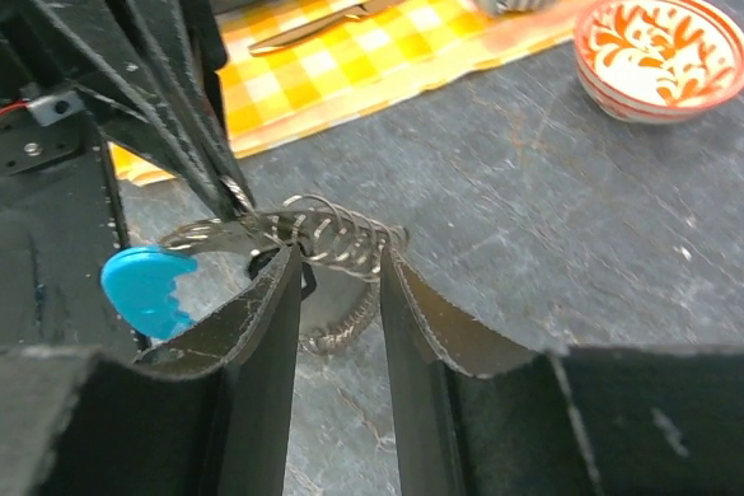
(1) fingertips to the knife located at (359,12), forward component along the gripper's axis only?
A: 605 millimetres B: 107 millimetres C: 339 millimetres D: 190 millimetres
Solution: C
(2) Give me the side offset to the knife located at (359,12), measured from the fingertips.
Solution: 15 millimetres to the right
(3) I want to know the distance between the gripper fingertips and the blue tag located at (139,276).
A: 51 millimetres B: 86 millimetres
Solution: B
